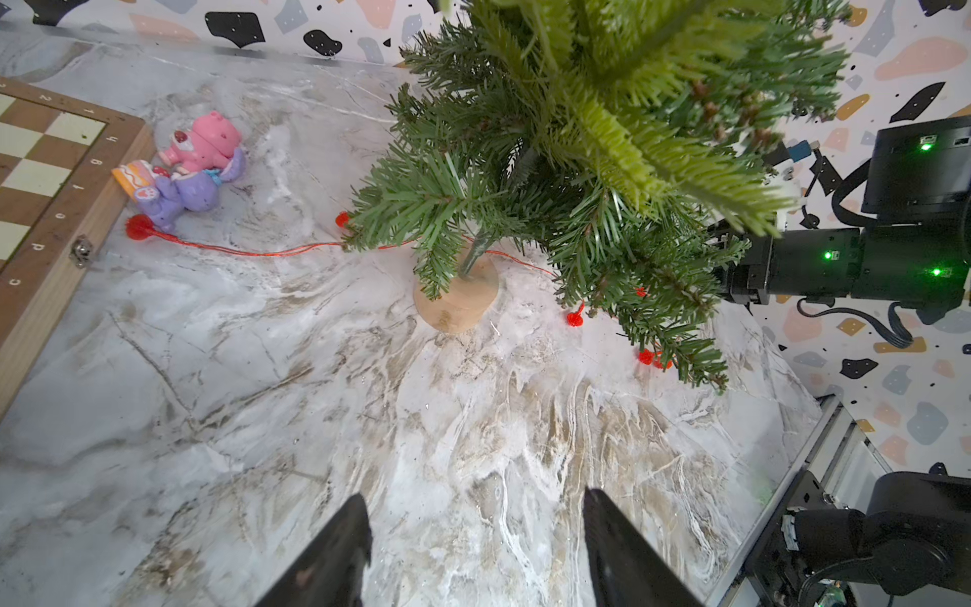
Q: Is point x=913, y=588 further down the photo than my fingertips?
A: yes
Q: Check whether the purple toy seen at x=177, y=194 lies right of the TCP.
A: no
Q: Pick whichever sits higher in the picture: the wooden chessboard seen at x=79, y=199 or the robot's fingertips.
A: the wooden chessboard seen at x=79, y=199
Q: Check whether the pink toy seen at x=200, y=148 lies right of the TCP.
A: no
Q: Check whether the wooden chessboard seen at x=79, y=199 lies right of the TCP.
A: no
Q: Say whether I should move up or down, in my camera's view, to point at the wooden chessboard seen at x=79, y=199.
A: up
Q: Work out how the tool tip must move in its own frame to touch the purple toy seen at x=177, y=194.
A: left by 23.7 cm / up by 4.7 cm / forward by 21.7 cm
